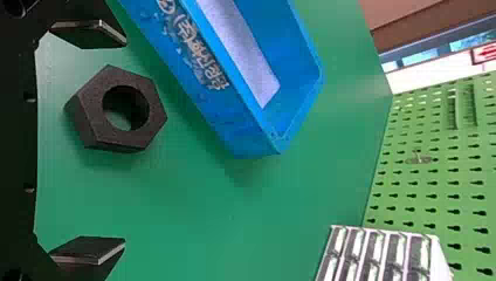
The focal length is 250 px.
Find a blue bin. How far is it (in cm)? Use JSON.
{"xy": [257, 125], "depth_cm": 35.6}
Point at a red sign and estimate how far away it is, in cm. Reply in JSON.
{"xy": [482, 53], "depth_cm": 124.1}
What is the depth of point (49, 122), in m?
0.262
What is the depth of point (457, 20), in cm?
197.9
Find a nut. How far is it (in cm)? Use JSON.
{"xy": [119, 94], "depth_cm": 30.6}
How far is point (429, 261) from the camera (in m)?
0.456
